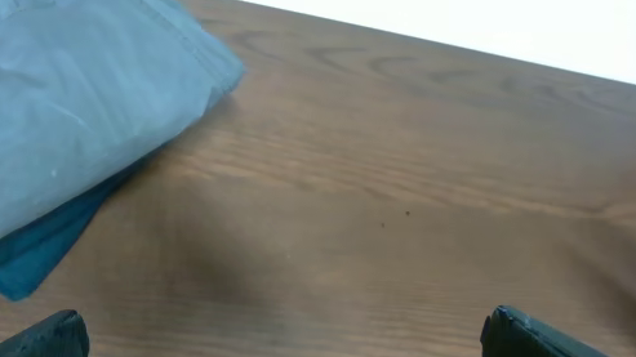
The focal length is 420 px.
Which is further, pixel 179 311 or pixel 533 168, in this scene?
pixel 533 168

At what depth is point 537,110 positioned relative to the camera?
0.692 m

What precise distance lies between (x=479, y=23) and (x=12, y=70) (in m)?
0.676

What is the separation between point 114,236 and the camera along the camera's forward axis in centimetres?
35.2

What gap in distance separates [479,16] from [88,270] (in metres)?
0.676

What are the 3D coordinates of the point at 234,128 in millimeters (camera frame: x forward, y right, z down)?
(472, -96, -57)

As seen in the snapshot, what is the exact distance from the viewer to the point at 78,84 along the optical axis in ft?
0.920

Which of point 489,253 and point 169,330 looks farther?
point 489,253

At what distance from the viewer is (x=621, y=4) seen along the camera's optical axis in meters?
0.717

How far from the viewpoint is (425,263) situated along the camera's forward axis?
17.32 inches

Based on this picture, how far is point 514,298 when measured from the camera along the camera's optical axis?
0.448m

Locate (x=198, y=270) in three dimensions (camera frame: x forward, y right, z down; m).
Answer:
(0.359, -0.105, 0.080)

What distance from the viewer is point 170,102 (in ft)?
1.069

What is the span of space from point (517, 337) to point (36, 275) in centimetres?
34.1

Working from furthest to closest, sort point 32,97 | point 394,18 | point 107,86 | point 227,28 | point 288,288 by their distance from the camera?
point 394,18, point 227,28, point 288,288, point 107,86, point 32,97

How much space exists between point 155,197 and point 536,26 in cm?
68.0

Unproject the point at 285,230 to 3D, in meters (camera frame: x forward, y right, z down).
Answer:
(0.412, -0.033, 0.051)

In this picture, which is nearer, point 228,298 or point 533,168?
point 228,298

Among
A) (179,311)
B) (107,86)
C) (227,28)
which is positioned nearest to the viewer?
(107,86)

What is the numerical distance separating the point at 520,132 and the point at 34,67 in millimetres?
616

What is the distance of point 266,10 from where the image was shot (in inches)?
25.05

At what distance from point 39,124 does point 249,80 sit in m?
0.300

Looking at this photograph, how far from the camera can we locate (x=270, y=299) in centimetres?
36.4
